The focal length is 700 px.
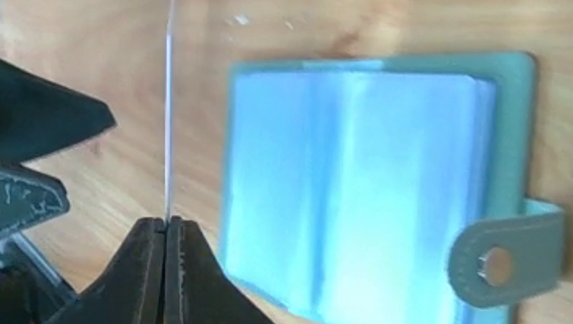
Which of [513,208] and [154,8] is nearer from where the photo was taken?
[513,208]

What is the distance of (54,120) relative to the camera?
30.2 centimetres

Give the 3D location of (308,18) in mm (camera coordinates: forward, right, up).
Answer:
(296, 8, 60)

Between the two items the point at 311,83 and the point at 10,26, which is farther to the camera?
the point at 10,26

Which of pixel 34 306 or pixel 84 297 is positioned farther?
pixel 34 306

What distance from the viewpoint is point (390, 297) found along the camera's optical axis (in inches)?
9.69

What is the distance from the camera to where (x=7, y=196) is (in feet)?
0.760

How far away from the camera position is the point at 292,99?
0.291 meters

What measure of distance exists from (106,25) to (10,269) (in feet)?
0.801

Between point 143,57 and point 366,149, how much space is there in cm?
21.5

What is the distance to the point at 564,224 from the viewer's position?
206 millimetres

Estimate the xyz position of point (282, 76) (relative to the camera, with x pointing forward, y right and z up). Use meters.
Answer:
(0.295, -0.003, 0.036)

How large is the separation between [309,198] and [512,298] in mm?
109

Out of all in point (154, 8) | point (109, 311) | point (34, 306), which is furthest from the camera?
point (34, 306)

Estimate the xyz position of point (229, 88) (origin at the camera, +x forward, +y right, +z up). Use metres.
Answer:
(0.341, -0.029, 0.036)

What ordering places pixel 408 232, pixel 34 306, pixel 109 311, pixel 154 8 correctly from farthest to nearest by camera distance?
pixel 34 306
pixel 154 8
pixel 408 232
pixel 109 311

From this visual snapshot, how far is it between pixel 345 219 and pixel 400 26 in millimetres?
72

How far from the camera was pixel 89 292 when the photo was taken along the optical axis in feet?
0.315

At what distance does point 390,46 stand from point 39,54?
43.9cm

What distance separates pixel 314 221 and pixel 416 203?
5.3 centimetres

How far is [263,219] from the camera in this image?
0.307 metres

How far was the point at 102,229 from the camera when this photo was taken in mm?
474

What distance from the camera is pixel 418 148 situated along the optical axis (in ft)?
0.776
